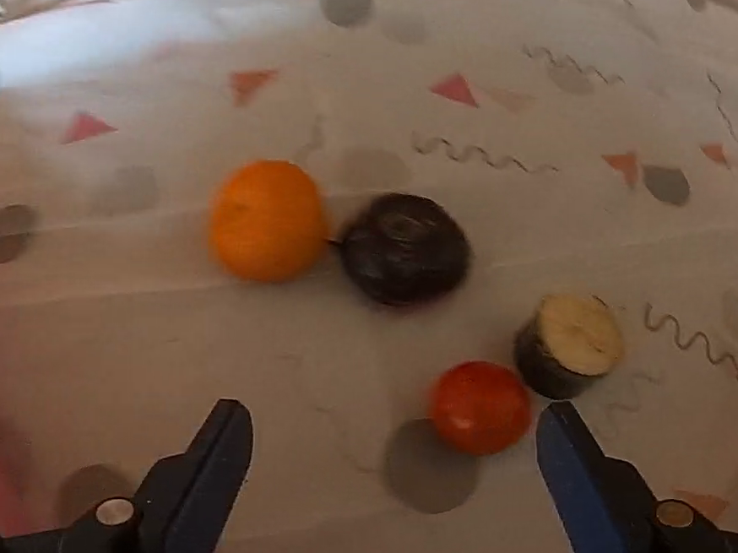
Edge to edge, how wide is the small orange located at (268,220) in centimeters? Digits only. 3.8
How about the dark lumpy fruit located at (404,251), does it exceed 6 cm across? Reply YES or NO. NO
What would you say the width of the tomato located at (479,403) is in centimeters? Digits only. 2.9
For this photo, is the tomato located at (479,403) or the dark lumpy fruit located at (404,251) closer to the camera? tomato
